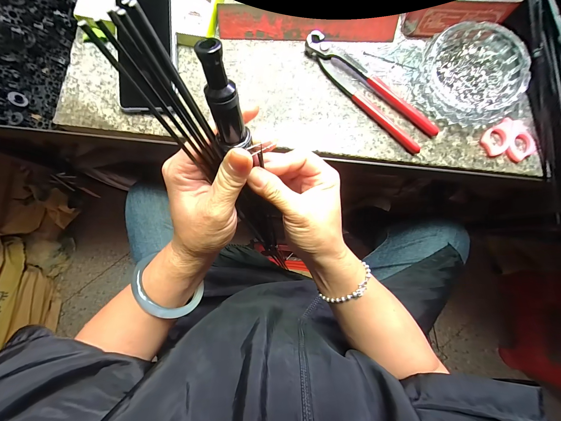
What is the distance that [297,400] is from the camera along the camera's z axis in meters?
0.189

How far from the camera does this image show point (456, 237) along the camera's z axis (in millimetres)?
426

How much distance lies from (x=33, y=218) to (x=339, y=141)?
1.242m

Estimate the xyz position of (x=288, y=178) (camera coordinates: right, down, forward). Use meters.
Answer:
(0.008, -0.031, 0.230)

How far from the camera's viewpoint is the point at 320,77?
313 millimetres

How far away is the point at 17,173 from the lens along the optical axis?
34.29 inches

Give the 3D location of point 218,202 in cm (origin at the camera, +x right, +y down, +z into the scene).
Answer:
(-4.3, -0.6, 16.6)

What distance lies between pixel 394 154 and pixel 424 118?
0.059m

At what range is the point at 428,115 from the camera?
30.6 cm

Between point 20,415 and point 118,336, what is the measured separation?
0.224 ft

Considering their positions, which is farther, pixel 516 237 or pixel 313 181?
pixel 516 237

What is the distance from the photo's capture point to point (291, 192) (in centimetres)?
20.0

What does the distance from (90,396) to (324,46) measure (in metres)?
0.438

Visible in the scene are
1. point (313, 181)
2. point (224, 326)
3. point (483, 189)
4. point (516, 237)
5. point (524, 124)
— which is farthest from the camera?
point (483, 189)

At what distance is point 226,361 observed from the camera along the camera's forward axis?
0.210 m

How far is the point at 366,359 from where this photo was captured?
9.91 inches

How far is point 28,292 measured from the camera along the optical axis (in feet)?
3.176

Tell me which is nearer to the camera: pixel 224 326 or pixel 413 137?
pixel 224 326

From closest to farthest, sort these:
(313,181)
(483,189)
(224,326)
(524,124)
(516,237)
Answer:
(313,181) → (224,326) → (524,124) → (516,237) → (483,189)

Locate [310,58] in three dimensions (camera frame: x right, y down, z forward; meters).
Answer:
(0.040, -0.203, 0.317)

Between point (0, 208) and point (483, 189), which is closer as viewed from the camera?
point (0, 208)

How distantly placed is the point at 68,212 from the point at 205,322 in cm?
105.5

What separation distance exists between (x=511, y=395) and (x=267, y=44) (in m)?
0.451
